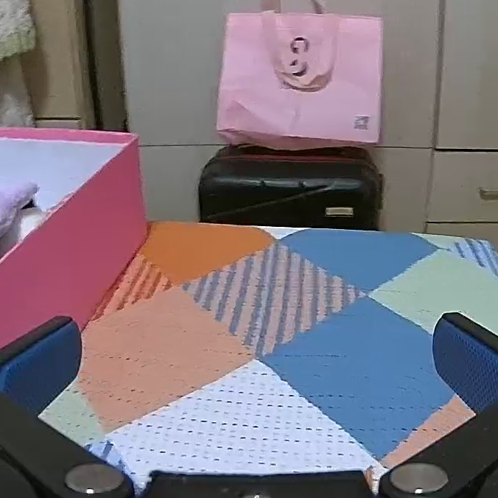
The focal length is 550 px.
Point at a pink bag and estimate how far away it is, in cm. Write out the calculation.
Pixel: (302, 79)
Edges: (225, 41), (381, 48)
Span in pixels = sqrt((381 - 225)**2 + (48 - 41)**2) = 156 px
Actual span ~ 31.2 cm
Depth = focal length * actual span / span in pixels = 550 * 31.2 / 156 = 110.0 cm
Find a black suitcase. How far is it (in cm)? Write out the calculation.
Pixel: (245, 186)
Edges: (198, 186), (381, 188)
Span in pixels = sqrt((381 - 198)**2 + (188 - 186)**2) = 183 px
Actual span ~ 35.5 cm
Depth = focal length * actual span / span in pixels = 550 * 35.5 / 183 = 106.7 cm
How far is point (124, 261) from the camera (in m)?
0.50
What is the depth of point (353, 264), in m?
0.51
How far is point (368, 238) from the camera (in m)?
0.55
